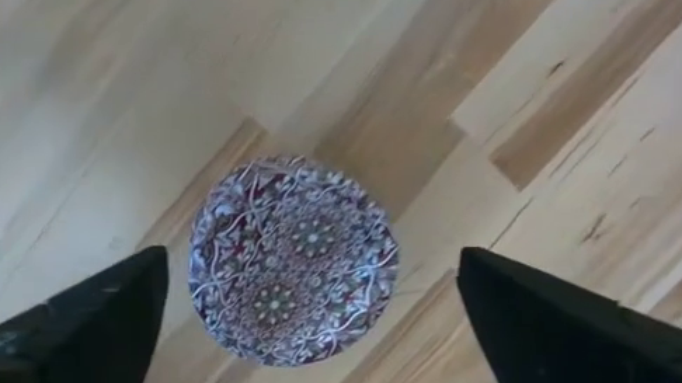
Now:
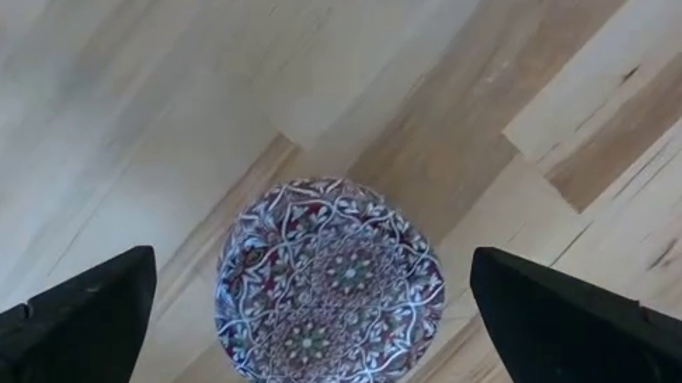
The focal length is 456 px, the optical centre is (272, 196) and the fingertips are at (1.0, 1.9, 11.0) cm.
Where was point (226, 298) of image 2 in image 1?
[199, 262]
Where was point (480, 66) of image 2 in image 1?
[428, 57]
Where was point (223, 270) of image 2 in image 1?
[196, 236]
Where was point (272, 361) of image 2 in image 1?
[243, 322]
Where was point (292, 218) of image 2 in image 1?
[258, 186]
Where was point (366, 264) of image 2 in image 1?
[327, 229]
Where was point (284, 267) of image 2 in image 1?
[252, 232]
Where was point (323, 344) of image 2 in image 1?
[289, 306]
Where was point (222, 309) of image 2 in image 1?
[195, 273]
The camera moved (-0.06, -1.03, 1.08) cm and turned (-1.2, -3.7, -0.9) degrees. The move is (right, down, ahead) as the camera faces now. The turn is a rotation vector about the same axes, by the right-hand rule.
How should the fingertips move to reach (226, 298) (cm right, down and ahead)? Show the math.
In image 1: (199, 262)
Lens distortion: small
Corrected for the turn = (199, 262) rotated by (1.2, 3.7, 0.9) degrees = (228, 251)
Parallax in y = 251 - 298 = -47 px
Pixels from centre = 251 - 196 = 55 px
Depth = (focal length * move down - pixels from centre * move ahead) / parallax = (456 * (-1.03) - 55 * 1.08) / (-47) = (-469.68 - 59.4) / (-47) = -529.08 / (-47) = 11.3 cm
Right of the camera = (x - centre x) * depth / focal length = (226 - 272) * 11.3 / 456 = -1.1 cm
Down from the camera = (y - centre y) * depth / focal length = (298 - 196) * 11.3 / 456 = 2.5 cm
From the fingertips = (right, down, depth) - fingertips = (-1.1, 2.5, 11.3) - (1.0, 1.9, 11.0) = (-2.1, 0.6, 0.3) cm
Between the fingers? maybe
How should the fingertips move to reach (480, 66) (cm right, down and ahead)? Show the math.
In image 1: (428, 57)
Lens distortion: small
Corrected for the turn = (428, 57) rotated by (1.2, 3.7, 0.9) degrees = (465, 46)
Parallax in y = 46 - 66 = -20 px
Pixels from centre = 46 - 196 = -150 px
Depth = (focal length * move down - pixels from centre * move ahead) / parallax = (456 * (-1.03) - (-150) * 1.08) / (-20) = (-469.68 - (-162)) / (-20) = -307.68 / (-20) = 15.4 cm
Right of the camera = (x - centre x) * depth / focal length = (480 - 272) * 15.4 / 456 = 7.0 cm
Down from the camera = (y - centre y) * depth / focal length = (66 - 196) * 15.4 / 456 = -4.4 cm
From the fingertips = (right, down, depth) - fingertips = (7.0, -4.4, 15.4) - (1.0, 1.9, 11.0) = (6.0, -6.3, 4.4) cm
Between the fingers? no
